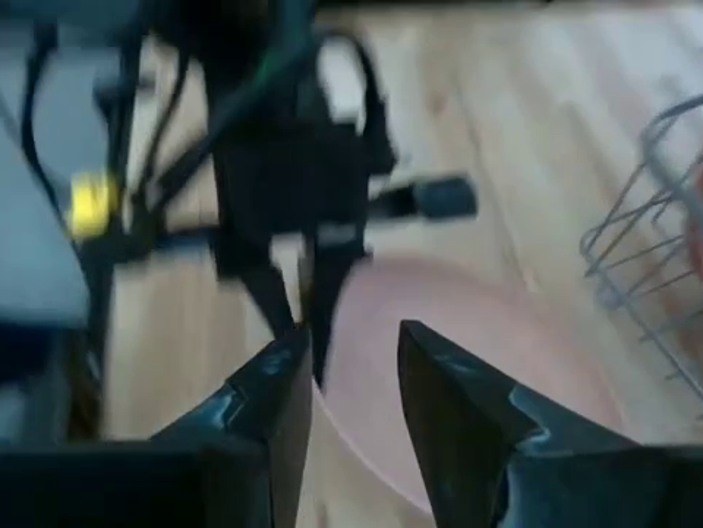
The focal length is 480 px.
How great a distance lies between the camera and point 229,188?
19.5 cm

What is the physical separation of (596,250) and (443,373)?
34.3 centimetres

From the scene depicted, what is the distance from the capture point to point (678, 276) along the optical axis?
1.203ft

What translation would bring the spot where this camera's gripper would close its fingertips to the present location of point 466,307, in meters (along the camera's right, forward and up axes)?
(0.076, 0.222, -0.011)

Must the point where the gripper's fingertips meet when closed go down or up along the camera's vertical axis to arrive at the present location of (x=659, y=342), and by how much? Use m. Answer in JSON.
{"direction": "down", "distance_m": 0.036}

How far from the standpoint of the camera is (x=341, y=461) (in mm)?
290

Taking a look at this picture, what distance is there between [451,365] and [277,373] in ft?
0.095

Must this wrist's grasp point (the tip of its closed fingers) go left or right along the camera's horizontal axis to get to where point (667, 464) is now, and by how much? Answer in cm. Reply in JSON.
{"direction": "right", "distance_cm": 2.2}

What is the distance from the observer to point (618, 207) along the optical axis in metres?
0.394

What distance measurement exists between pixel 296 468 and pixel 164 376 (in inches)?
10.42

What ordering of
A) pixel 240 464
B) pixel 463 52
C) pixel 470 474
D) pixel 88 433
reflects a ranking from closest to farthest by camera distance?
pixel 240 464, pixel 470 474, pixel 88 433, pixel 463 52

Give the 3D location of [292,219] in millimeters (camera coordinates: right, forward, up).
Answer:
(-26, 207, 20)

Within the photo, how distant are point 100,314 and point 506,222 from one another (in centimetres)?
31.1

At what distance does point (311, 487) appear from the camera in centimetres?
28.0

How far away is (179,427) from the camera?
2.34 inches

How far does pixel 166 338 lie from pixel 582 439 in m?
0.303

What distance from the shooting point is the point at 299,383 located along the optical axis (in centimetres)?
7.5

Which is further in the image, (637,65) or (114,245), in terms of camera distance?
(637,65)

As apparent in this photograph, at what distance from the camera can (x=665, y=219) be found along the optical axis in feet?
1.282

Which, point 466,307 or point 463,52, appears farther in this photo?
point 463,52

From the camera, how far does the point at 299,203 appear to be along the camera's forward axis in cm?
20.5

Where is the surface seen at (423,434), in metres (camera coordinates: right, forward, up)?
(0.013, 0.089, -0.031)

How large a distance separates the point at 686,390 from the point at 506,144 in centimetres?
22.4

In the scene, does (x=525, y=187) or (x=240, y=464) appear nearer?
(x=240, y=464)

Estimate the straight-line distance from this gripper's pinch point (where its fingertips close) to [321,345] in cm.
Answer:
13.2

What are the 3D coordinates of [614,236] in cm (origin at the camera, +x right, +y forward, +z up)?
(20.1, 38.0, 2.1)

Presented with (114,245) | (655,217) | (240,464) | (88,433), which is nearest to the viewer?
(240,464)
